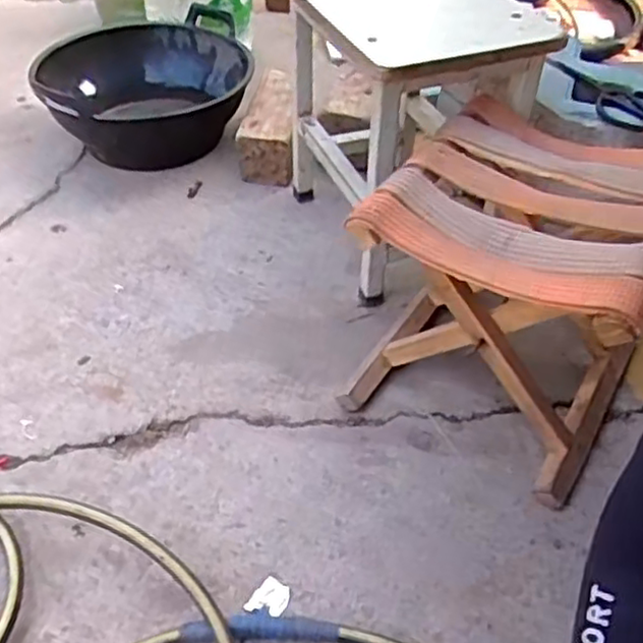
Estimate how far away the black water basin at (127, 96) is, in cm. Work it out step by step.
Opposite edges: (27, 78), (252, 78)
Real span ≈ 39.9 cm
Span in pixels = 252 - 27 = 225 px
Focal length ≈ 710 px
Depth = focal length × real span / span in pixels = 710 × 39.9 / 225 = 125.9 cm
